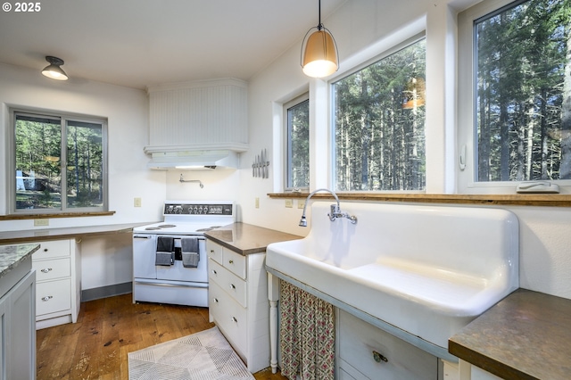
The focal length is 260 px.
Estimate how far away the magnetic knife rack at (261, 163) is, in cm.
265.4
